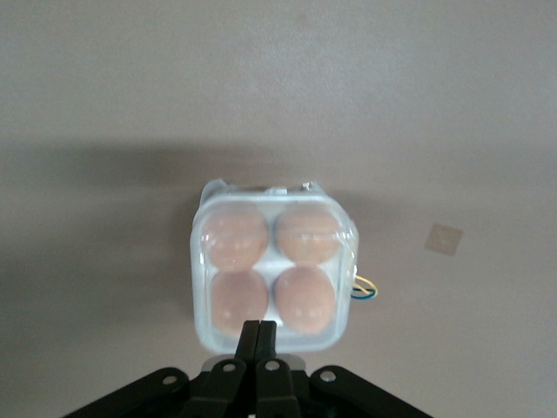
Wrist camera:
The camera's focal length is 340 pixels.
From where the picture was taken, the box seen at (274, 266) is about 0.23m away.
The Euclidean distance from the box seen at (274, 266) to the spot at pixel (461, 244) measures 0.16m.
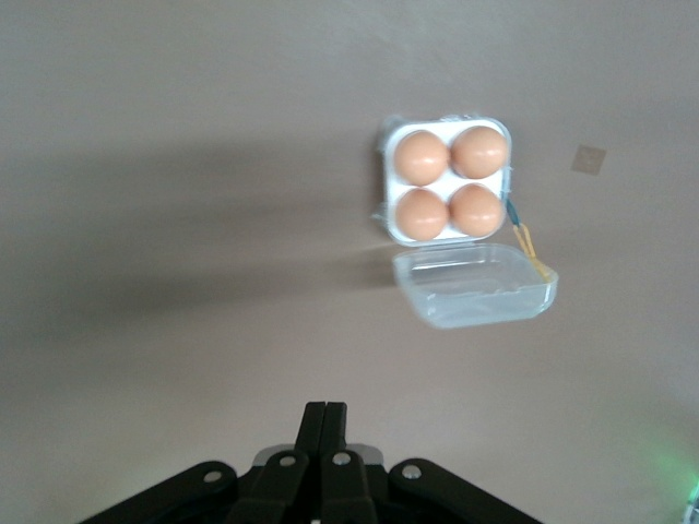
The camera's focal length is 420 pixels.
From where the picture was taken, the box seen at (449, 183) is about 0.34m away.
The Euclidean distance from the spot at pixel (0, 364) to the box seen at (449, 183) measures 0.44m.
